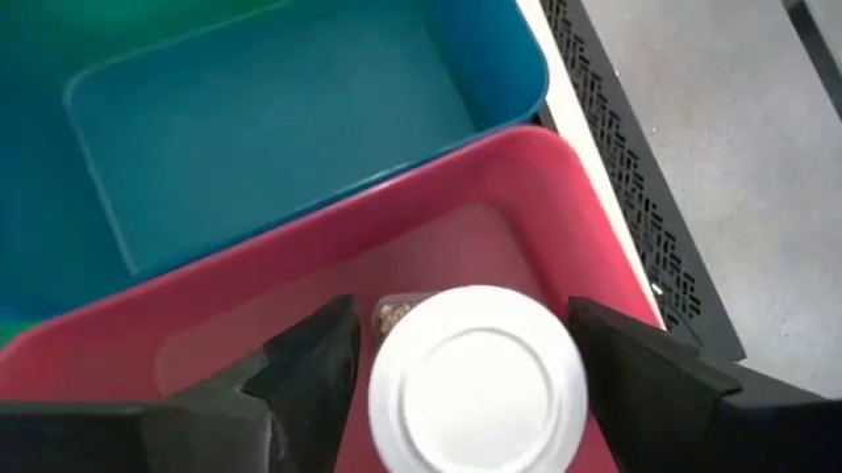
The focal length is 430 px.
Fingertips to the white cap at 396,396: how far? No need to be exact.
The gap is 3 centimetres.
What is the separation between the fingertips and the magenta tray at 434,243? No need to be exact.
Estimated at 8 centimetres.
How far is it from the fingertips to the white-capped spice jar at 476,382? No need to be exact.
It's 3 centimetres.
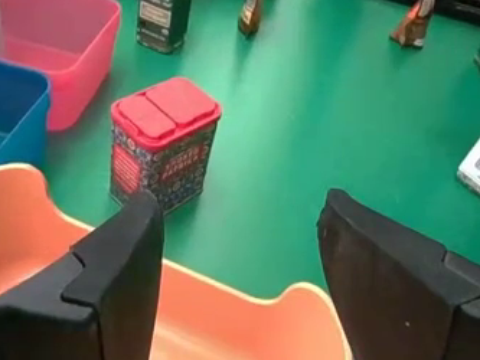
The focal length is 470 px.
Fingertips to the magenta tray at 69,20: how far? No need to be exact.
The gap is 41 centimetres.
